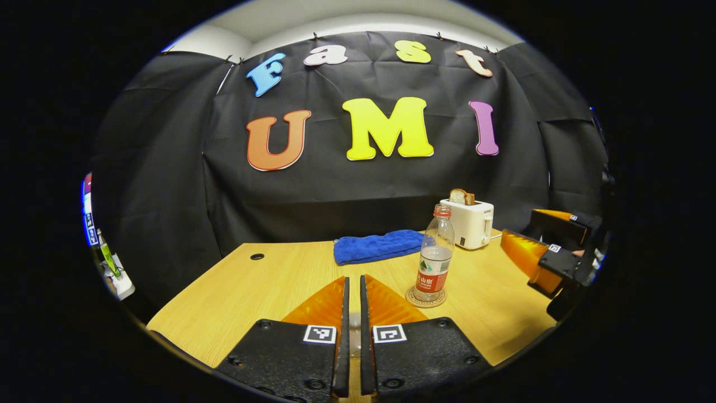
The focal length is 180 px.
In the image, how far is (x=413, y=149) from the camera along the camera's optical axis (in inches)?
24.72

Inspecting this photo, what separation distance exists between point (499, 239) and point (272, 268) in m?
0.806

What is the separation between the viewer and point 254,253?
21.83 inches

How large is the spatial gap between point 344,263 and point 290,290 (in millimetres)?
185

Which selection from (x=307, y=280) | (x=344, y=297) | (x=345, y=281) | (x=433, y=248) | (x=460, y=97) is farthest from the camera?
(x=460, y=97)

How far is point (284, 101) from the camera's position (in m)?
0.644

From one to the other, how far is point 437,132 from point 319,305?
2.435ft

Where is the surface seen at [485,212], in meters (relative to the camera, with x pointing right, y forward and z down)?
(0.395, 0.444, 0.024)

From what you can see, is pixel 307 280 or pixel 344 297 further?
pixel 307 280

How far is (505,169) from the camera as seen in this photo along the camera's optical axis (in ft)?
1.976

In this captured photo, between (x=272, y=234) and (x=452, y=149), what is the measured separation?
836 mm

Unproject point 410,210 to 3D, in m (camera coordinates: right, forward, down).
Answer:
(0.207, 0.660, 0.022)

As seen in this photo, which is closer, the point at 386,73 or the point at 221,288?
the point at 221,288

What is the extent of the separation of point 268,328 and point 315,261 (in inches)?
18.64

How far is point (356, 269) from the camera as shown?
1.495 feet

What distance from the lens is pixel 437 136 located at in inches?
24.22

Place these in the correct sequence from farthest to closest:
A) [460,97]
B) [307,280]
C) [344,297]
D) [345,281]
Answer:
[460,97]
[307,280]
[345,281]
[344,297]

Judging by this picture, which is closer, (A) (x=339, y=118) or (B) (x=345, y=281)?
(B) (x=345, y=281)

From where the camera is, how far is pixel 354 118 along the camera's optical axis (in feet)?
2.056

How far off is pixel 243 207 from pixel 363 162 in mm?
545

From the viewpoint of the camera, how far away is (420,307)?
270 millimetres

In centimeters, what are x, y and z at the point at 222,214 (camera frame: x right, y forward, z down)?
(-62.5, 66.8, 4.5)

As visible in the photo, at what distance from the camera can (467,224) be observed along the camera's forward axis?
1.556 feet
